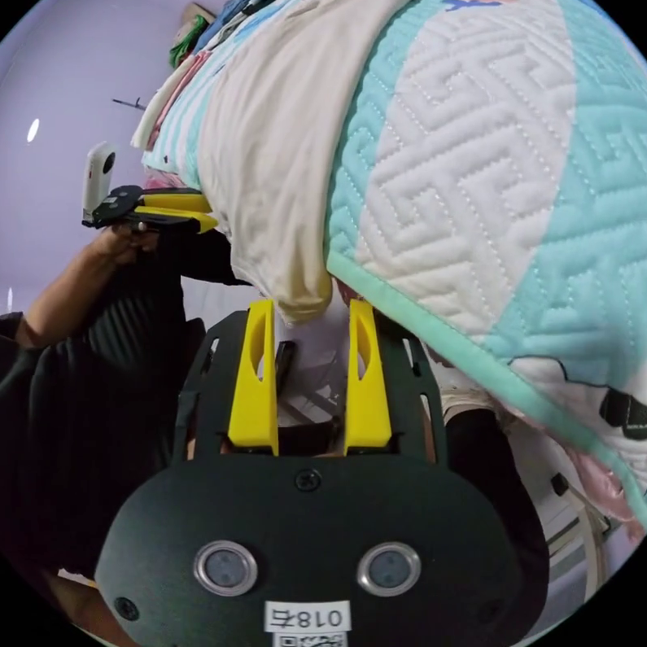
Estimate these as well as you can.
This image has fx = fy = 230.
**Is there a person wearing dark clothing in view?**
Yes, there is.

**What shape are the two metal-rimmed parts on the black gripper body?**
Round

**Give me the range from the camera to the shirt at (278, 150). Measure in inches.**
4.9 inches

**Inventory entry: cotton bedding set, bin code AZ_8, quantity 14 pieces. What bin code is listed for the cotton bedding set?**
The bin code listed is AZ_8.

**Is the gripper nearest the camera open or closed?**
The gripper is open.

